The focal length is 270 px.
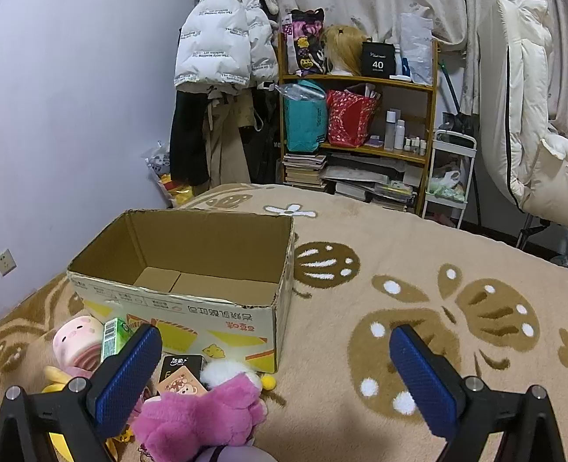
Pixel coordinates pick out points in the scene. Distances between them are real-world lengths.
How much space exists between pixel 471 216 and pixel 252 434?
148.1 centimetres

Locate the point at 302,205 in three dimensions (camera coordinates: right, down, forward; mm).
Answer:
(41, -58, 599)

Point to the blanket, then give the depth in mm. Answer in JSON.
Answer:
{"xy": [430, 255], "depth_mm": 436}

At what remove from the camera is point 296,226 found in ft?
1.668

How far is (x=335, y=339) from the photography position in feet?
0.962

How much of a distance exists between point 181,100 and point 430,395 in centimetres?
130.3

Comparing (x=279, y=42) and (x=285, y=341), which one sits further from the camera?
(x=279, y=42)

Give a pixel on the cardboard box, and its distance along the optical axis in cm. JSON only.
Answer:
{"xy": [189, 308], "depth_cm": 21.2}

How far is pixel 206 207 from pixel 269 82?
0.753 m

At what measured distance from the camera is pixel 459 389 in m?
0.057

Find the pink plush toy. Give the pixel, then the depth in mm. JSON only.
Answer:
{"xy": [206, 413], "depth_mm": 164}

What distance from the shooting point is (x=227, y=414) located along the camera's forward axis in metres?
0.170

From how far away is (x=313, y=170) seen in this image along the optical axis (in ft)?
4.091

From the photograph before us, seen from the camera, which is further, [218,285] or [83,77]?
[83,77]

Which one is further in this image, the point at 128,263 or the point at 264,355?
the point at 128,263

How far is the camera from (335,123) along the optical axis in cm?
111.9

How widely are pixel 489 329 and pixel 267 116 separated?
1.315 metres

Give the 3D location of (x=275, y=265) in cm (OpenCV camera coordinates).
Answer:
(-1.1, 4.6, 35.6)

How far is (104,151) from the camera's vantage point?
1004 millimetres

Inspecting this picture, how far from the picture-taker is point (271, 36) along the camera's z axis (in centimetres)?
96.9
